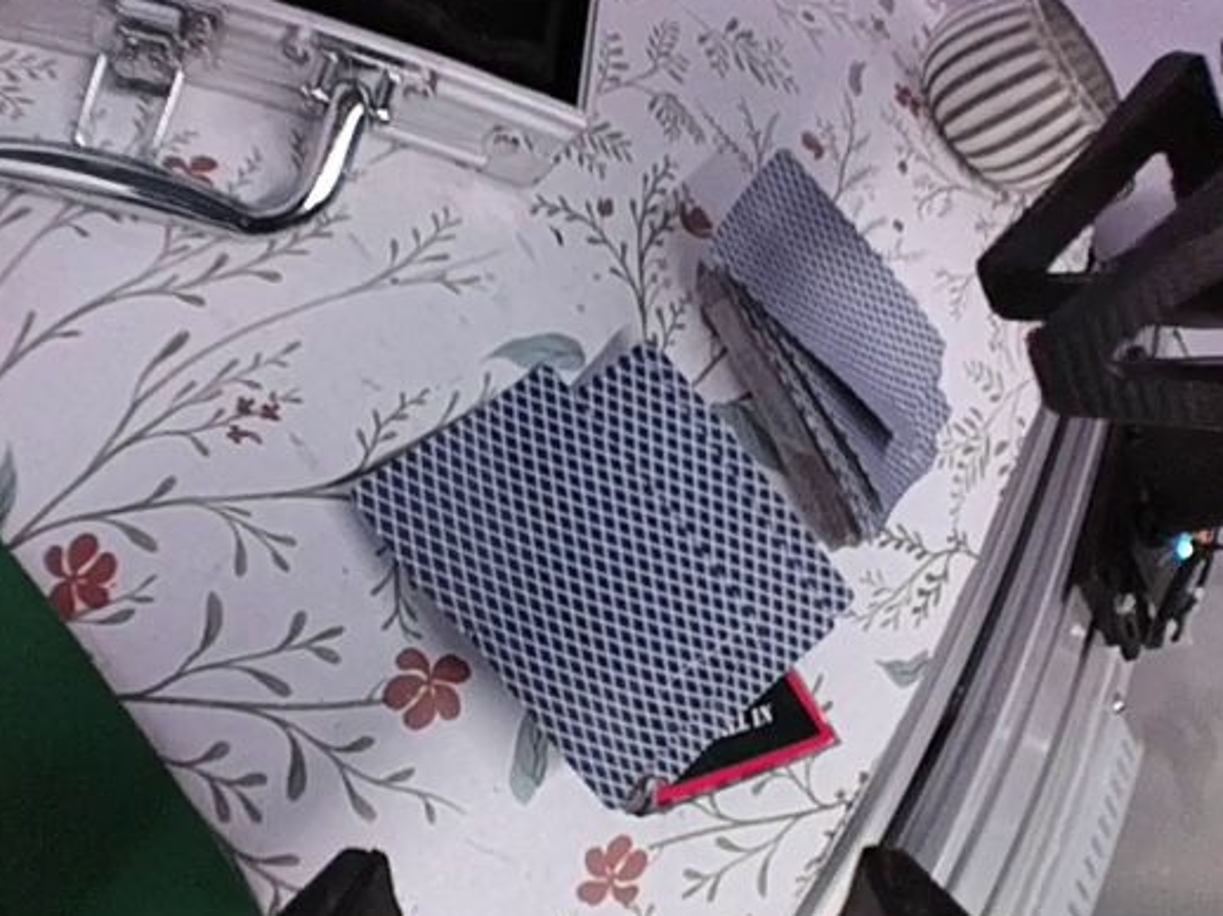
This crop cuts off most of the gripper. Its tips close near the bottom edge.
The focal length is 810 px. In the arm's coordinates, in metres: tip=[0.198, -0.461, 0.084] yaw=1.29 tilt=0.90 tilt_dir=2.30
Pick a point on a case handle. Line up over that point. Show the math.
Case handle: pixel (355, 102)
Going straight down, the gripper lands at: (425, 819)
Error right in the image ~ -0.037 m
Error up in the image ~ 0.142 m
Image right, in the arm's axes = (cos(yaw), sin(yaw)) = (cos(1.29), sin(1.29)) = (0.277, 0.961)
Image up, in the arm's axes = (-sin(yaw), cos(yaw)) = (-0.961, 0.277)
Move = error right * image right + error up * image up = -0.037 * (0.277, 0.961) + 0.142 * (-0.961, 0.277) = (-0.147, 0.004) m
Target = tip + move = (0.198, -0.461) + (-0.147, 0.004) = (0.051, -0.457) m
Length of the move = sqrt((-0.147)**2 + 0.004**2) = 0.147 m
Lined up to begin with (within 0.02 m)? 0.147 >= 0.02, so no
